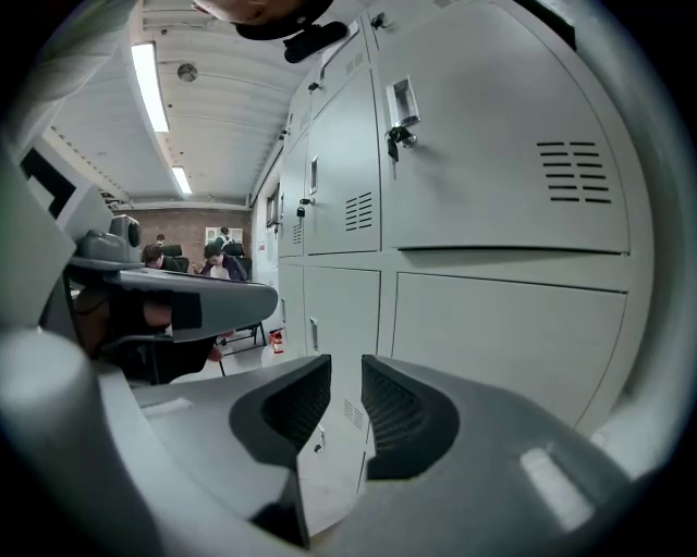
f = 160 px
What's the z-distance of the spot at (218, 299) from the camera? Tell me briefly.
From where the picture was taken, the spot at (218, 299) is about 2.8 inches away.
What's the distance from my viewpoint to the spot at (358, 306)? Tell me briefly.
The camera sees the spot at (358, 306) at a depth of 11.3 inches.
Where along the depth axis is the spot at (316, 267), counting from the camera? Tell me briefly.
Looking through the camera, the spot at (316, 267) is about 16.0 inches away.
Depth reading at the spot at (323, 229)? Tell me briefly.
The spot at (323, 229) sits 14.6 inches from the camera.
